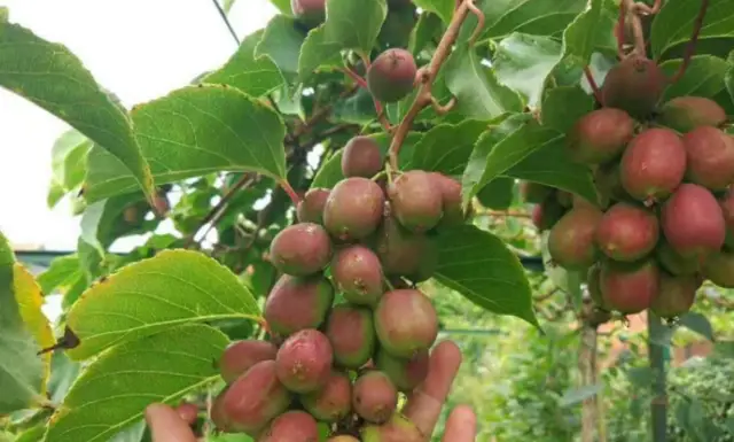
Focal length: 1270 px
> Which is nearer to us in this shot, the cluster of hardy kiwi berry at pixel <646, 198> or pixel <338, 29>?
cluster of hardy kiwi berry at pixel <646, 198>
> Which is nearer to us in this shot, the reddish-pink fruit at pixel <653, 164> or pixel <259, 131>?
reddish-pink fruit at pixel <653, 164>
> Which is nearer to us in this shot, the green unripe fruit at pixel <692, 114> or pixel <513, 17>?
green unripe fruit at pixel <692, 114>
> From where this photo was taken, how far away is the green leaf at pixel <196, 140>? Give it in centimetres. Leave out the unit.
54.8
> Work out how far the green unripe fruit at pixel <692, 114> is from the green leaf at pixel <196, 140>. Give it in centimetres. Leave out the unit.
20.8
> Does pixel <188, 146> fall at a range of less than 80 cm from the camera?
yes
